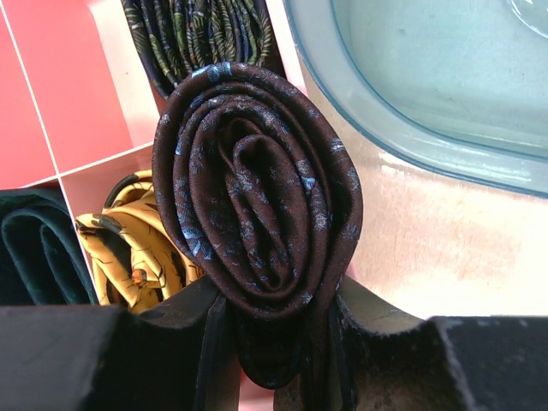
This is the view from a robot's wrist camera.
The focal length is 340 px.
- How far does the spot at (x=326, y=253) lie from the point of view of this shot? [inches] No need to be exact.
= 4
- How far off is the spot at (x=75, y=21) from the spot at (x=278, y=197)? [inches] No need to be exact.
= 7
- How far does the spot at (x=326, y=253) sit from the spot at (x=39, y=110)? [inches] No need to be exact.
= 6
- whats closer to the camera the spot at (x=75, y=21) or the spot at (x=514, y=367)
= spot at (x=514, y=367)
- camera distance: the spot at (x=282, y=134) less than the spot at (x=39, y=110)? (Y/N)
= Y
